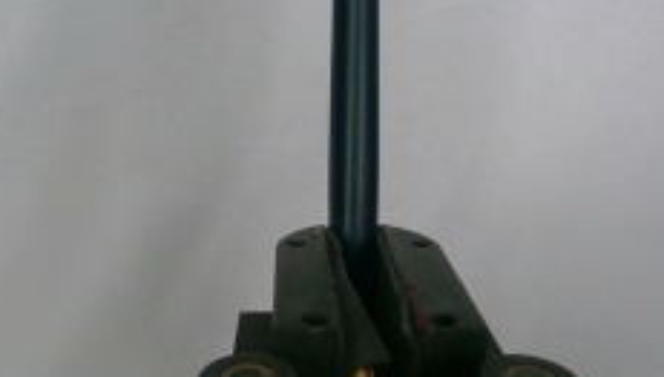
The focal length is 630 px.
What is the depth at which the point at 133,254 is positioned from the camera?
6.53 inches

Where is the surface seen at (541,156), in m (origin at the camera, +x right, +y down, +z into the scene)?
(0.055, -0.008, 0.171)

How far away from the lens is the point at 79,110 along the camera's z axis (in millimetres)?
163

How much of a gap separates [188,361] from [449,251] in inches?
3.08

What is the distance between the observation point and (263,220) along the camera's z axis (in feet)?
0.55

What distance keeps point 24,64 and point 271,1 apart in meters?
0.07

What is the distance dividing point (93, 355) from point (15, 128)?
0.213ft

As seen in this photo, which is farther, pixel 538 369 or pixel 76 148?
pixel 76 148

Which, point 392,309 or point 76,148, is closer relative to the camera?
point 392,309

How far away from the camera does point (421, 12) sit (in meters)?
0.17

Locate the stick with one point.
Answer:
(357, 79)

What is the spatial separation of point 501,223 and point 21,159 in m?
0.13

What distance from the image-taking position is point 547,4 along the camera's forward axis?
0.555ft

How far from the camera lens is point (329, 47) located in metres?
0.17

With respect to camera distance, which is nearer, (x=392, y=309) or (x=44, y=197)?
(x=392, y=309)

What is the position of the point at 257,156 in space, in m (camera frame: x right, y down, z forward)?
(-0.020, -0.008, 0.167)

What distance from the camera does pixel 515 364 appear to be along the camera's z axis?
0.07m

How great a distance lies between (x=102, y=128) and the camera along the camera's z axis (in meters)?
0.16
